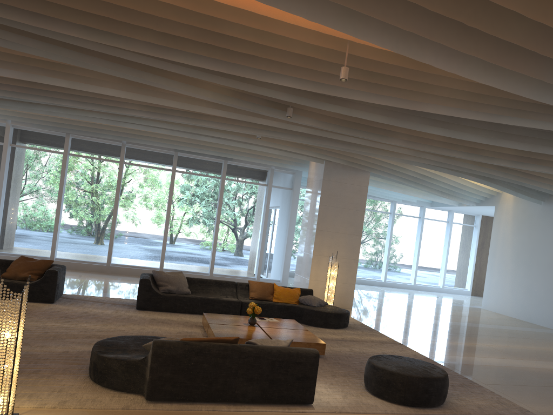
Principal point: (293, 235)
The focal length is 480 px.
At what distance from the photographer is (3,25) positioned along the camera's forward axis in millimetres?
5367

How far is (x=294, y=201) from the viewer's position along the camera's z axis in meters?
14.2

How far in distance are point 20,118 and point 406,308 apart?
11325 mm

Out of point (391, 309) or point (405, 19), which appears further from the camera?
point (391, 309)

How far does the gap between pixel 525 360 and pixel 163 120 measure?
7960 mm

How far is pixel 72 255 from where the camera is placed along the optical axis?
12758mm

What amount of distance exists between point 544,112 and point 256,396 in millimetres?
4916

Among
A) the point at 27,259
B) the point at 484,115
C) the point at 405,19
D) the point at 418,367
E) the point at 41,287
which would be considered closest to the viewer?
the point at 405,19

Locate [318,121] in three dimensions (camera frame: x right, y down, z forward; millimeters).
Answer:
(409, -1841, 7747)

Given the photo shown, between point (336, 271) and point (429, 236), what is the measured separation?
414 inches

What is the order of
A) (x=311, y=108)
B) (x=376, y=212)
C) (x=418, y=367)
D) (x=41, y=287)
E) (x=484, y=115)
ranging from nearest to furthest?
(x=418, y=367), (x=484, y=115), (x=311, y=108), (x=41, y=287), (x=376, y=212)

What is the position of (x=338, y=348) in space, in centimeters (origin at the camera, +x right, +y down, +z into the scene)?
(72, 180, 764)

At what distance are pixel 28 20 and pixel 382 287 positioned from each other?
16189 mm

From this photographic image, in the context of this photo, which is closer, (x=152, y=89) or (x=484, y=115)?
(x=484, y=115)

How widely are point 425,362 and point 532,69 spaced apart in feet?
11.6

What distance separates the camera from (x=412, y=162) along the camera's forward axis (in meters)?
10.3

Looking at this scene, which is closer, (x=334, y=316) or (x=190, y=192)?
(x=334, y=316)

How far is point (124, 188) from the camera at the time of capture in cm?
1305

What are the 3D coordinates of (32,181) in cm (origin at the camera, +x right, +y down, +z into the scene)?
(-675, -138, 1241)

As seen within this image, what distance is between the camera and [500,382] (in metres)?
6.89

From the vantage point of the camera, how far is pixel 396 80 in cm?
581

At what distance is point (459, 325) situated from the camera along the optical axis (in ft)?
38.9

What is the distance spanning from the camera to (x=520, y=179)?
10.5 metres
